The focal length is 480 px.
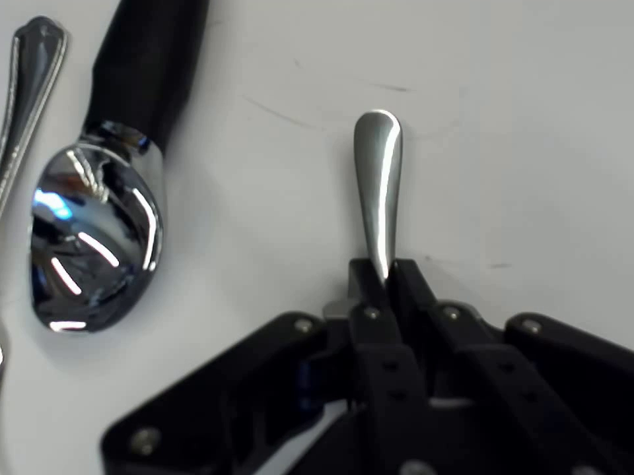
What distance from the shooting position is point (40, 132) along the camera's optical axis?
7.36 inches

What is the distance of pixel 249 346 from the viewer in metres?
0.111

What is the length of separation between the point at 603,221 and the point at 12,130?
0.759ft

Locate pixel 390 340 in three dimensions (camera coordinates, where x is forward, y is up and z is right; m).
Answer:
(0.115, -0.024, 0.017)

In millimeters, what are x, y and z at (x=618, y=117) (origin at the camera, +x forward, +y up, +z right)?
(207, 50, 124)

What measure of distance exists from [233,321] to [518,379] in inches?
4.12

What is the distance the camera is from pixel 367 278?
0.153 m

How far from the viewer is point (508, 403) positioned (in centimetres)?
8.9

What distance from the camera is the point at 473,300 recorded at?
182 mm

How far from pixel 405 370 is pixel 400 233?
95 millimetres

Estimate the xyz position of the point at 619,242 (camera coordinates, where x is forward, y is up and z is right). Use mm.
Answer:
(192, -2, 115)

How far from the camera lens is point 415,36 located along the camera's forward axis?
0.211 metres

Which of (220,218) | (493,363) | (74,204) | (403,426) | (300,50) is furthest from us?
(300,50)

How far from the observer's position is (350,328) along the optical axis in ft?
0.403

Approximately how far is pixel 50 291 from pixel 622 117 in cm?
22.9

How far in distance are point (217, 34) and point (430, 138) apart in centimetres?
10.0

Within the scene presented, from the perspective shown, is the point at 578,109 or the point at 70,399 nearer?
the point at 70,399

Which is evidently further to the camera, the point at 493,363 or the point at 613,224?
the point at 613,224

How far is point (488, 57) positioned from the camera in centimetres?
21.1

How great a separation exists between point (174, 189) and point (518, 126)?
14.1 centimetres

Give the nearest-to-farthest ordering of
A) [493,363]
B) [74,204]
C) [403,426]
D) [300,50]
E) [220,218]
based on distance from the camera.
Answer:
[403,426], [493,363], [74,204], [220,218], [300,50]

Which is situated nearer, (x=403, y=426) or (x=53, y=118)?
(x=403, y=426)

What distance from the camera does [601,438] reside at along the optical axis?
0.110m
